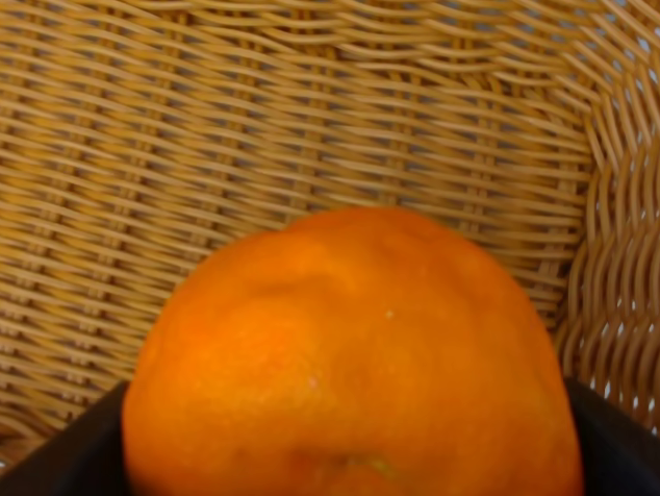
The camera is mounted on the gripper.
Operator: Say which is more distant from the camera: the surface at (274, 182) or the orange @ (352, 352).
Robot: surface at (274, 182)
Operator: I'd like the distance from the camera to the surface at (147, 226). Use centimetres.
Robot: 18.7
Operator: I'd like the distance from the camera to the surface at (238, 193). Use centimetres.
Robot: 18.7
